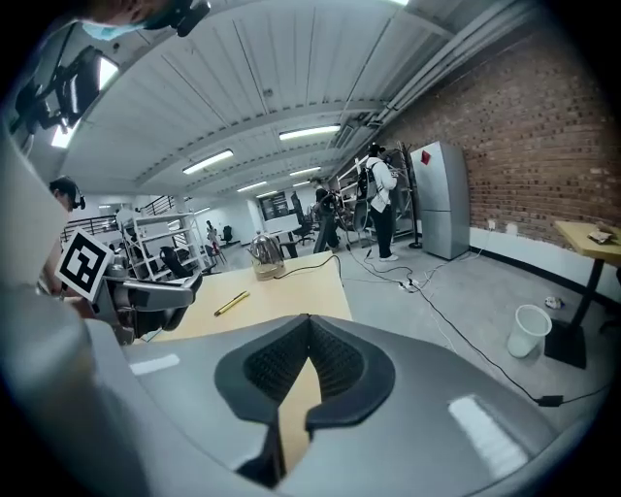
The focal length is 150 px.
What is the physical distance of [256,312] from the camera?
1.447 ft

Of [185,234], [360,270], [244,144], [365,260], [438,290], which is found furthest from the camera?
[185,234]

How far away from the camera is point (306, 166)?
4794 mm

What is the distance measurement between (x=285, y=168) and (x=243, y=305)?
5.004 meters

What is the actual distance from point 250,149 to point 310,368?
412.9 centimetres

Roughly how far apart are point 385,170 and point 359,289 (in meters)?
1.549

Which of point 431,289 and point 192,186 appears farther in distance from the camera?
point 192,186

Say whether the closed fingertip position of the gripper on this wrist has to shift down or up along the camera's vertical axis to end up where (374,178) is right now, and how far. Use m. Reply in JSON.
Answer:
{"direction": "up", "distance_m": 0.930}

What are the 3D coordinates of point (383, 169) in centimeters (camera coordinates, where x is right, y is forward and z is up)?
(93.6, 167.6, 96.5)

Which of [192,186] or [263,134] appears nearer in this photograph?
[263,134]

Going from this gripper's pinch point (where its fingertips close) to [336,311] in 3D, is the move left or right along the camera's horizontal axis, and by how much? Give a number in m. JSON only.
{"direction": "right", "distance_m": 0.074}

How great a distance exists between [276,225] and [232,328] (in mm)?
2395

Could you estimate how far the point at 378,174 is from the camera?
170.4 centimetres

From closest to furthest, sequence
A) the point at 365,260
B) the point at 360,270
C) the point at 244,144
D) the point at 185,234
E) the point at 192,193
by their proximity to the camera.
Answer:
the point at 360,270, the point at 365,260, the point at 244,144, the point at 185,234, the point at 192,193

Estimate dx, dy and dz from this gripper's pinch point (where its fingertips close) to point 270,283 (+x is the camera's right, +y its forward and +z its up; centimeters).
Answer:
(-17.7, 52.4, -12.6)

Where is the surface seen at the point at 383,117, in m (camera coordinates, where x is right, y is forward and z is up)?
(1.407, 2.167, 2.453)

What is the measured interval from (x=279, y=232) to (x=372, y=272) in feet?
5.415

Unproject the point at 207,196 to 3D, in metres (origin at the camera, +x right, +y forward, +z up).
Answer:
(-3.664, 4.407, 1.663)

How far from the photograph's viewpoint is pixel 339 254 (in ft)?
9.598

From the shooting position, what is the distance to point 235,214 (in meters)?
4.765

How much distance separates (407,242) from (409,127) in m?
2.164

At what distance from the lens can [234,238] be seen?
15.922 ft

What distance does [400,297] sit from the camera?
1.320 m

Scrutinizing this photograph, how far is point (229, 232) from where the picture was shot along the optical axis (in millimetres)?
4741

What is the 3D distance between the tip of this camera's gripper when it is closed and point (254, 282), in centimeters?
64.0

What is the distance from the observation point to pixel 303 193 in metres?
5.099

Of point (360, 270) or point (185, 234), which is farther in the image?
point (185, 234)
